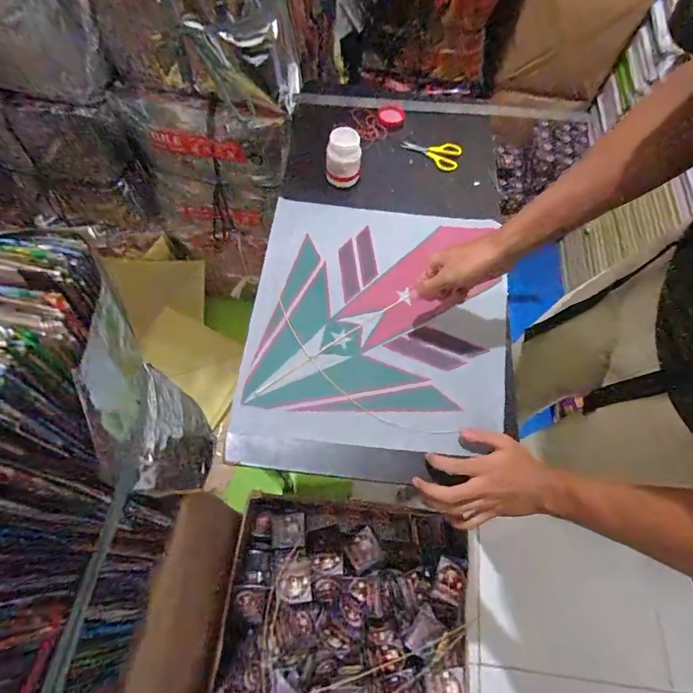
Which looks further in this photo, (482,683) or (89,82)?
(482,683)

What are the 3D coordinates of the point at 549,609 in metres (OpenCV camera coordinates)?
(0.589, 0.762, 1.164)

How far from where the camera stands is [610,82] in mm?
1392

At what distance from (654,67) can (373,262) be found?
1218mm

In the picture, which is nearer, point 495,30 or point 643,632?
point 643,632

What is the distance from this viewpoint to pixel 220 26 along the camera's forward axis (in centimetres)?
67.6

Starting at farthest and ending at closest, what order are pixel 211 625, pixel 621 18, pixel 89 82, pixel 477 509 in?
pixel 621 18 → pixel 89 82 → pixel 211 625 → pixel 477 509

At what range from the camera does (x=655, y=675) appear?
1.042 meters

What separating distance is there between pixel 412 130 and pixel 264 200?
0.397 metres

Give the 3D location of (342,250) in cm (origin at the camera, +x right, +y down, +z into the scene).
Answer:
(-0.6, -15.7, 65.9)

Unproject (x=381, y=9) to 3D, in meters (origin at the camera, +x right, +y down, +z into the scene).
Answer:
(0.103, -0.988, 1.176)

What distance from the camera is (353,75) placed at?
1345 millimetres

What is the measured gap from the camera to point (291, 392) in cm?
55.8

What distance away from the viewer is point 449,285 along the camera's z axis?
1.656 feet

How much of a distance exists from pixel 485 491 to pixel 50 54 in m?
1.026

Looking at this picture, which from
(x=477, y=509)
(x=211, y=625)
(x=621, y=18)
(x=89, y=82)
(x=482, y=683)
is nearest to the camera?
(x=477, y=509)

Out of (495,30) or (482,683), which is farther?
(495,30)

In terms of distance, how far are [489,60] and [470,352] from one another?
1.272m

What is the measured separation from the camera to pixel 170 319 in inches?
48.27

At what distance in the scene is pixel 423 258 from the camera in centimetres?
65.9

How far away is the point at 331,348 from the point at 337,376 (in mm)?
44

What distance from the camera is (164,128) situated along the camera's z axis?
84.9 centimetres

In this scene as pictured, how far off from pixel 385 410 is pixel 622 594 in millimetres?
1163
